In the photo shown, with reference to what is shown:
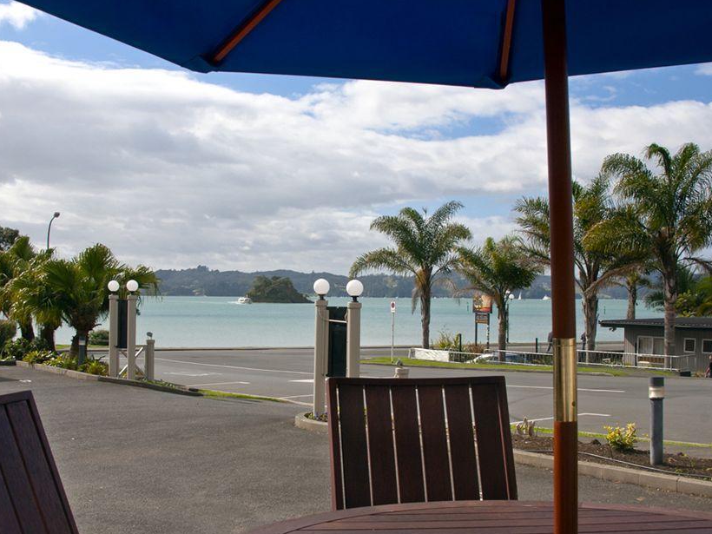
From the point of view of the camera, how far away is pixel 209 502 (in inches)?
261

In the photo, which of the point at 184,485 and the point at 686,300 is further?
the point at 686,300

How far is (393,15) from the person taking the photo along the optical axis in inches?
136

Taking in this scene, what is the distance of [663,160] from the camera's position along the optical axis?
31016 millimetres

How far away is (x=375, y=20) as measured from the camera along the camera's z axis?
11.4ft

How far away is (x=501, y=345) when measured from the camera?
36.7 metres

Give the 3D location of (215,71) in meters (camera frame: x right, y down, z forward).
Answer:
(-0.66, -0.91, 3.68)

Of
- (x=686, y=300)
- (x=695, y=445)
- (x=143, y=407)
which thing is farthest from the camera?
(x=686, y=300)

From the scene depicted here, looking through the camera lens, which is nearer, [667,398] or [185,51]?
[185,51]

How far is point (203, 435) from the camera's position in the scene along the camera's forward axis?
10119 millimetres

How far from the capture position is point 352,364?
36.6 ft

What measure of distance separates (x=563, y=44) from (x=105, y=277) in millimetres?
19197

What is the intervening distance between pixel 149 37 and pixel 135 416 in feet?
31.4

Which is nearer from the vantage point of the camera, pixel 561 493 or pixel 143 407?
pixel 561 493

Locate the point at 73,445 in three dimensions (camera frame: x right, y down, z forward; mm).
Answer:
(-3431, 2161, 9460)

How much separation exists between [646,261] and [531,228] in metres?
5.30

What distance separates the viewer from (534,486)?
24.5 ft

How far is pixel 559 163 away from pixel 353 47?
172cm

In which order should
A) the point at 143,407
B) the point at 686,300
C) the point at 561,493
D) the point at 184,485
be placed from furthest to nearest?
the point at 686,300 → the point at 143,407 → the point at 184,485 → the point at 561,493

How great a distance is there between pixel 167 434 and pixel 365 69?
297 inches

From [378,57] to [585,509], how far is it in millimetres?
2201

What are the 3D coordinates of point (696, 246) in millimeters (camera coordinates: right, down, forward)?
(13047, -794, 30251)

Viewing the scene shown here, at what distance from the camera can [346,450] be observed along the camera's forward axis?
3.35 meters
